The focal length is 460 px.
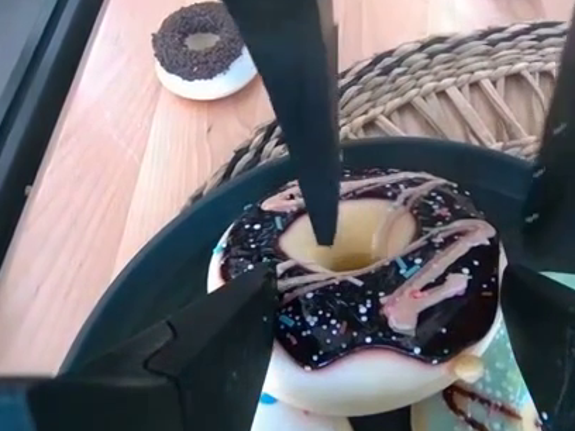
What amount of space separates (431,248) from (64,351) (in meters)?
0.14

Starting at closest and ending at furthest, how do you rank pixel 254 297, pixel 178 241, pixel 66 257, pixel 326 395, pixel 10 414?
pixel 10 414 → pixel 254 297 → pixel 326 395 → pixel 178 241 → pixel 66 257

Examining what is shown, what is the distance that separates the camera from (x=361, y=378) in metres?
0.11

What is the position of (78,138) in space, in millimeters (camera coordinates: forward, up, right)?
(223, 35, -94)

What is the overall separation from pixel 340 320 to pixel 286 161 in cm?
6.4

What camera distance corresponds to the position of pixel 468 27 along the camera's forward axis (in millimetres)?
214

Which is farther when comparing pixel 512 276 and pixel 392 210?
pixel 392 210

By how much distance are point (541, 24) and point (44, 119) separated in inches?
9.40

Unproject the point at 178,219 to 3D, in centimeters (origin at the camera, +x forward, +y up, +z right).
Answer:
(15.4, -0.1, -3.4)

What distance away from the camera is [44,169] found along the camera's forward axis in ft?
0.72

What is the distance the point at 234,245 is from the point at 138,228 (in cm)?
7.7

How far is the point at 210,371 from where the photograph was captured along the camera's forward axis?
69mm

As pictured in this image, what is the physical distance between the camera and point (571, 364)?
0.07m

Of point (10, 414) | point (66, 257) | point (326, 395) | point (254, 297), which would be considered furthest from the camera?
point (66, 257)

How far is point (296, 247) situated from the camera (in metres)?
0.13

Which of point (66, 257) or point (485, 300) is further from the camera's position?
point (66, 257)

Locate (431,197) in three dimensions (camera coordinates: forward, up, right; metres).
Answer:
(0.131, 0.005, 0.043)

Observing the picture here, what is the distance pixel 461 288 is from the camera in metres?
0.11

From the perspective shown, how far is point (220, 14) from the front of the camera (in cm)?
21.3

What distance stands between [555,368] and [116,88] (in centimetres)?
22.1

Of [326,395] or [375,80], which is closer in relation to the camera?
[326,395]

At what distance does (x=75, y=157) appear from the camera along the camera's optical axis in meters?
0.22

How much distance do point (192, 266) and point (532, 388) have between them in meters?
0.11
